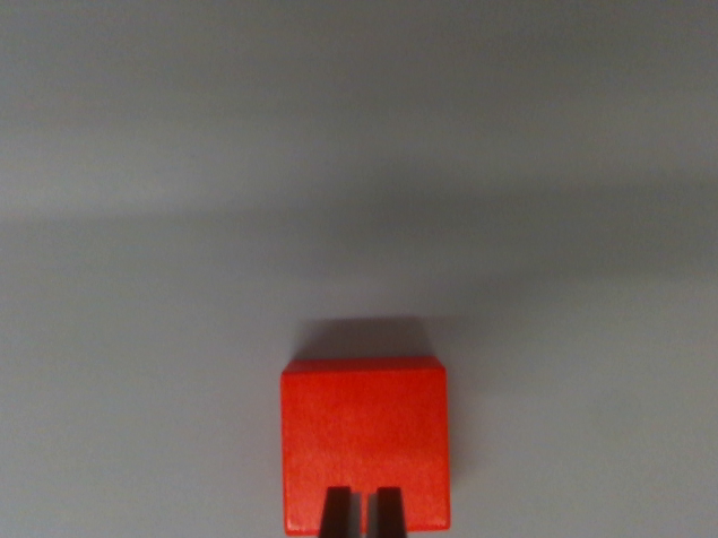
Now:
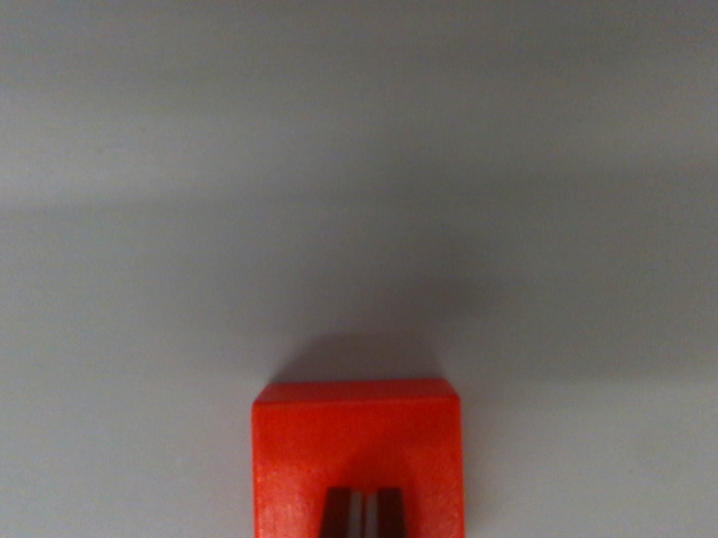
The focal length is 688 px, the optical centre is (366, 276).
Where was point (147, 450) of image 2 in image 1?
[193, 412]
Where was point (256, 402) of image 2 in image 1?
[283, 372]
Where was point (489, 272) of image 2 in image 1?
[471, 269]
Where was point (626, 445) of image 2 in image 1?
[583, 410]
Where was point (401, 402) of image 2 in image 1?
[400, 373]
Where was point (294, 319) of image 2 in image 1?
[313, 307]
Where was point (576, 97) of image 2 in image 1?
[542, 127]
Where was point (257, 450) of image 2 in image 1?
[285, 410]
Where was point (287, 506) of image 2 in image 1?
[309, 456]
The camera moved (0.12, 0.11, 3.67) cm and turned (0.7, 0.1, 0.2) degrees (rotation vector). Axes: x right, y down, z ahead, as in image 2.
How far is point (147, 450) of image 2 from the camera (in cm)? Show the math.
In image 1: (193, 412)
Lens distortion: small
With the camera's turn undone = (193, 412) rotated by (-0.7, -0.1, -0.2) degrees = (192, 421)
Shift in x = 192 − 147 = 45 px
Pixels from centre = 192 − 366 = -174 px
Depth = (focal length × move right − pixels from centre × move ahead) ÷ shift = (688 × 0.12 − (-174) × 3.67) ÷ 45 = (82.56 − (-638.58)) ÷ 45 = 721.14 ÷ 45 = 16.0 cm
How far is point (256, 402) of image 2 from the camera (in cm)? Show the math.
In image 1: (283, 372)
Lens distortion: small
With the camera's turn undone = (283, 372) rotated by (-0.7, -0.1, -0.2) degrees = (282, 381)
Shift in x = 282 − 256 = 26 px
Pixels from centre = 282 − 366 = -84 px
Depth = (focal length × move right − pixels from centre × move ahead) ÷ shift = (688 × 0.12 − (-84) × 3.67) ÷ 26 = (82.56 − (-308.28)) ÷ 26 = 390.84 ÷ 26 = 15.0 cm
